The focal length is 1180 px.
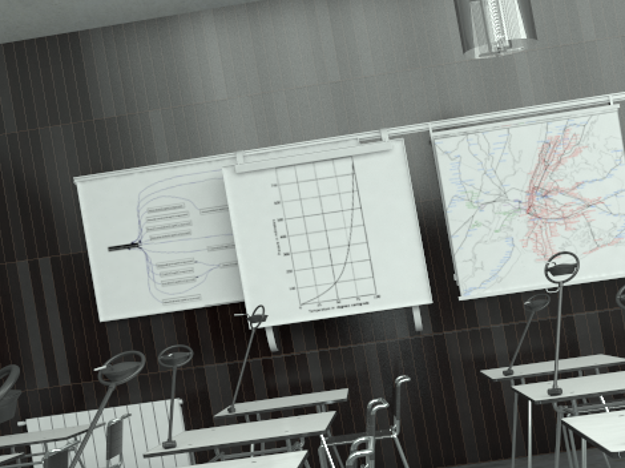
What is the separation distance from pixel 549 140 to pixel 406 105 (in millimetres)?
967

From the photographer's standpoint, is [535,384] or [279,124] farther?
[279,124]

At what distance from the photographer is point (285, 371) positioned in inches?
307

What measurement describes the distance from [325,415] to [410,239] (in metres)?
2.69

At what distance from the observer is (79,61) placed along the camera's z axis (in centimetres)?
807

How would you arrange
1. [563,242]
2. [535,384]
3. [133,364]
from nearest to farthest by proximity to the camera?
[133,364], [535,384], [563,242]

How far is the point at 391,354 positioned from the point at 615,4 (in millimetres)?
2721

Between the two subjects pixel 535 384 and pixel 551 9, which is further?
pixel 551 9

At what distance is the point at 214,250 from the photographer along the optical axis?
7.85 meters

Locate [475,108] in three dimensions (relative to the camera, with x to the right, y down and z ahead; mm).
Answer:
(1073, -825, 7861)

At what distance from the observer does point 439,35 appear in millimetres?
7934

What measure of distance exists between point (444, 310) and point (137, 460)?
227 centimetres

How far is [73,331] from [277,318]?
1.42m

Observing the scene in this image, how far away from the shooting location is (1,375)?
1591 millimetres

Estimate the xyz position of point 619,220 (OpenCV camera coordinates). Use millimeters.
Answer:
(1966, -86, 7629)

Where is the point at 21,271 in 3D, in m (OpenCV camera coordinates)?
(-1.97, 0.26, 7.97)

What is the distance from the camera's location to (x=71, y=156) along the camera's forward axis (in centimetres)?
801

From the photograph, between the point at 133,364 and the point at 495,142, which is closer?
the point at 133,364

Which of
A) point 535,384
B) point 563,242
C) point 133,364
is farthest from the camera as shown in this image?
point 563,242

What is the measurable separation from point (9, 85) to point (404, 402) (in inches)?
135

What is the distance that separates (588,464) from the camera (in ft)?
22.9

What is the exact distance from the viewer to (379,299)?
7.57 m

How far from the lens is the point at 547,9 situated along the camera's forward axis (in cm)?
791
